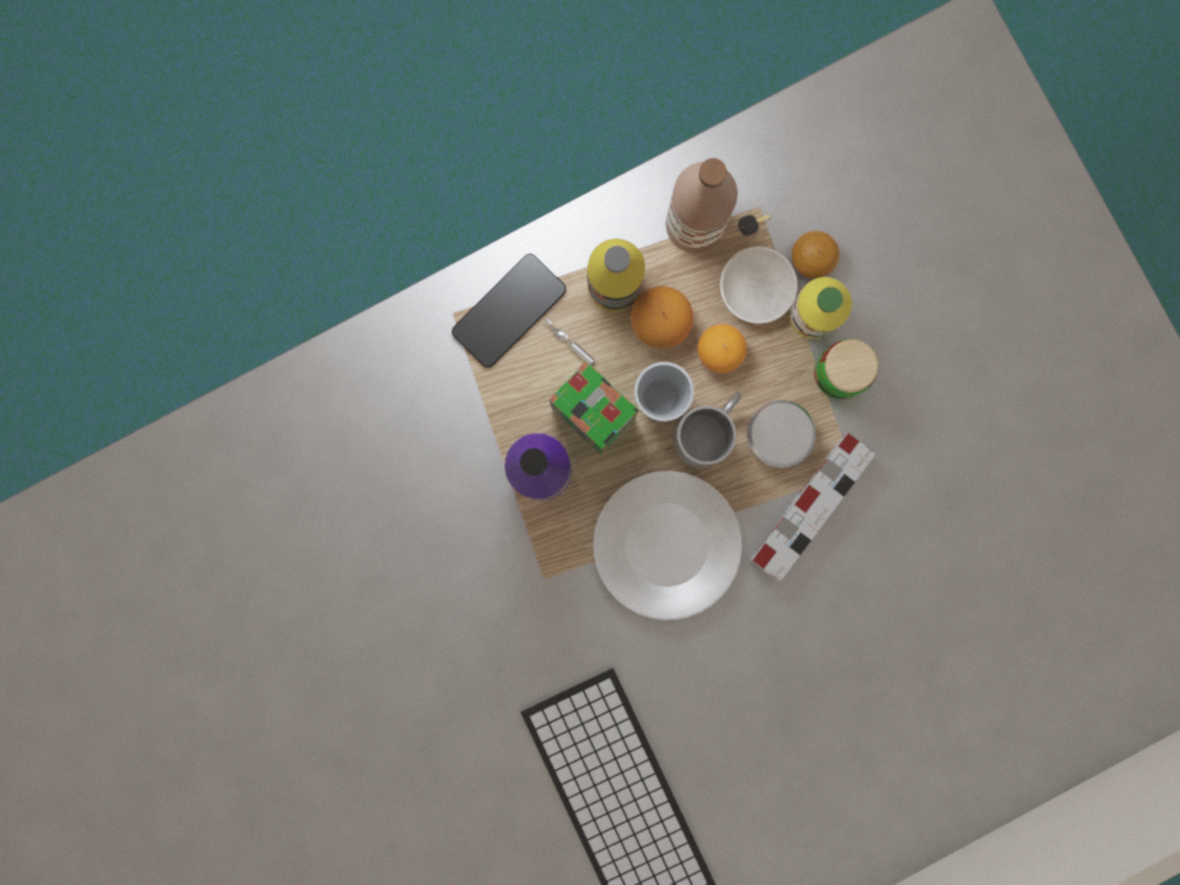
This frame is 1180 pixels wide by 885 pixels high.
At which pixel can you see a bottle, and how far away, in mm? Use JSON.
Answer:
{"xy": [820, 308], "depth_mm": 1875}

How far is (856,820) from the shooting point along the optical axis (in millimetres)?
1971

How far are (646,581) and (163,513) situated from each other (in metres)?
0.622

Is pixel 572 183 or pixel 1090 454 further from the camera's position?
pixel 572 183

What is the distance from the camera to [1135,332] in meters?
2.004

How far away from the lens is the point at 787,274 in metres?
1.990

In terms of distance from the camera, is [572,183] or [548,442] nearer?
[548,442]

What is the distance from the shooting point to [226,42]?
111.09 inches

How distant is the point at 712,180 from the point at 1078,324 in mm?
591

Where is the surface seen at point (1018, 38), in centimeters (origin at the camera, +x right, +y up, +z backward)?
(77.5, 73.1, -282.2)

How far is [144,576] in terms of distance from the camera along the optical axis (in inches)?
78.23

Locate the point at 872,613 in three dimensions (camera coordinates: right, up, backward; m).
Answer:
(0.360, -0.217, -1.985)

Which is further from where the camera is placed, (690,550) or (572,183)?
(572,183)

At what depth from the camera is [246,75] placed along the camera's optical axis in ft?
9.247

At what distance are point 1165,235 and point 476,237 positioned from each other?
1239mm

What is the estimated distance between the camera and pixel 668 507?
1987mm

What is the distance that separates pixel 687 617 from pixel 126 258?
4.550ft

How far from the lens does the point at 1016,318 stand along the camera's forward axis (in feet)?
6.577

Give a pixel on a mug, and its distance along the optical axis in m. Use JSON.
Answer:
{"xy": [706, 435], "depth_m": 1.992}
